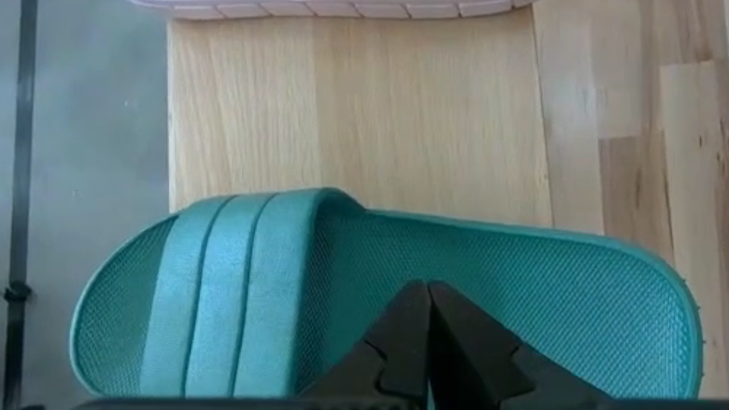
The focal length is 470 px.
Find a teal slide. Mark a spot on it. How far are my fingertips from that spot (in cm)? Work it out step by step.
Where the fingertips would meet: at (434, 305), depth ≈ 11.0 cm
Teal slide: at (234, 299), depth ≈ 16.8 cm
Ahead = object depth - fingertip depth = 16.8 - 11.0 = 5.8 cm
Right of the fingertips ≈ -6.6 cm
Down from the fingertips ≈ 0.8 cm
Distance = sqrt(ahead^2 + right^2 + down^2) = sqrt(5.8^2 + (-6.6)^2 + 0.8^2) = 8.8 cm
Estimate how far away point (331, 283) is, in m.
0.186
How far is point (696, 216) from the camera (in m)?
0.317
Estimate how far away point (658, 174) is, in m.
0.325
